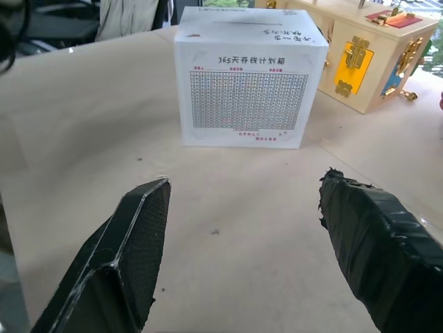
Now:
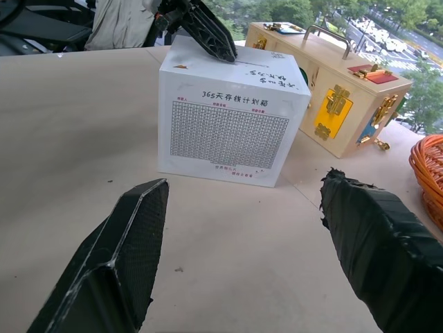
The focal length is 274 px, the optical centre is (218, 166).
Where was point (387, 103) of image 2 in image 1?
[412, 48]
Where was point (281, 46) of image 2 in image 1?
[292, 5]
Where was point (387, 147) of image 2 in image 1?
[415, 97]
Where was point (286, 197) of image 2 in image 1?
[313, 156]
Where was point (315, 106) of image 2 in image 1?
[334, 63]
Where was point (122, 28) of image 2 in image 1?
[128, 17]
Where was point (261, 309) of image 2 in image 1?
[299, 262]
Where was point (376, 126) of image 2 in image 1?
[401, 75]
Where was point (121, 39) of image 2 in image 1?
[128, 28]
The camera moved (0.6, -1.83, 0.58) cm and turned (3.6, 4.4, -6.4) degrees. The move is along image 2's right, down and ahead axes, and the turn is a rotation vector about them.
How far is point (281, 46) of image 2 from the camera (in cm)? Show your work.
In image 1: (292, 5)
Lens distortion: small
Corrected for the turn = (292, 5) rotated by (-3.6, -4.4, 6.4) degrees = (283, 38)
Parallax in y = 38 - 46 = -8 px, too small to triangulate
Estimated depth ≈ 46.4 cm
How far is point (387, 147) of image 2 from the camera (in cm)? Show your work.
In image 1: (415, 97)
Lens distortion: small
Corrected for the turn = (415, 97) rotated by (-3.6, -4.4, 6.4) degrees = (388, 138)
Parallax in y = 138 - 147 = -9 px, too small to triangulate
Estimated depth ≈ 49.0 cm
